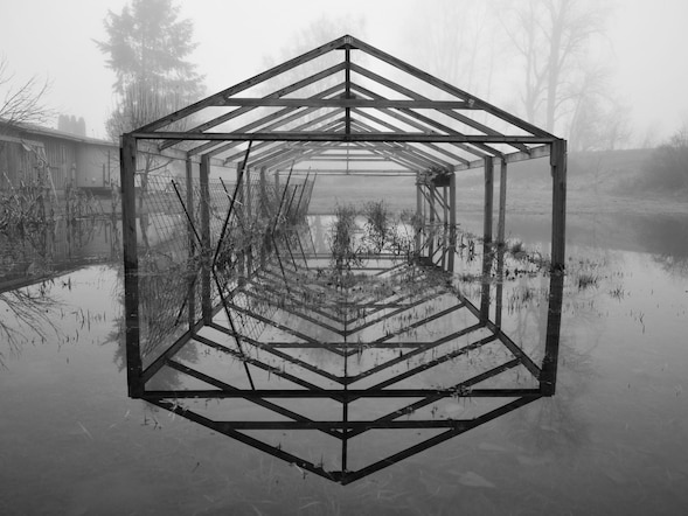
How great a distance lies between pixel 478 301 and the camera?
7.22m

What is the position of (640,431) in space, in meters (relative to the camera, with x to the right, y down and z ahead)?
(1.83, 1.07, 3.49)

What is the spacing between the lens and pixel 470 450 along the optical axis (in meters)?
3.22

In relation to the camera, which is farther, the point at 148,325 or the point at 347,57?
the point at 347,57

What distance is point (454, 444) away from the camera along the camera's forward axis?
10.8ft

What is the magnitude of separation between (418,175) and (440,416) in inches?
630

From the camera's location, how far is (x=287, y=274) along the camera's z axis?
358 inches

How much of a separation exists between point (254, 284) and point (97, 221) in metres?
13.8

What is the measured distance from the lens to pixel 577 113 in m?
51.3

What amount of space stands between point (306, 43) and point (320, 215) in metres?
31.5

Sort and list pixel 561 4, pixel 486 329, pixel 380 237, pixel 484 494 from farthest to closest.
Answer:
pixel 561 4
pixel 380 237
pixel 486 329
pixel 484 494

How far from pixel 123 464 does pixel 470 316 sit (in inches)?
167

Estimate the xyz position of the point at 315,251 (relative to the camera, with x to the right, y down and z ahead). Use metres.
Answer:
(-0.61, -0.14, 12.36)

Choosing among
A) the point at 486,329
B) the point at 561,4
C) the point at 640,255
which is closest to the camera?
the point at 486,329

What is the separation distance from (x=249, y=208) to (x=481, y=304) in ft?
26.9

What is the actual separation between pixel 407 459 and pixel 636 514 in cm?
113

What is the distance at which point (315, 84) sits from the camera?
48.7 metres

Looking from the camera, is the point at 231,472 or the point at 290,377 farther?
the point at 290,377

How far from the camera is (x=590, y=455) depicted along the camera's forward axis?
3.16 meters

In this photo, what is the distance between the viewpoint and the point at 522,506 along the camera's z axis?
2.68 metres

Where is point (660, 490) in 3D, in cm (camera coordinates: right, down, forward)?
(158, 116, 282)

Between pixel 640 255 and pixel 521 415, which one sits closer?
pixel 521 415

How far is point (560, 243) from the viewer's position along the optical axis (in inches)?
352
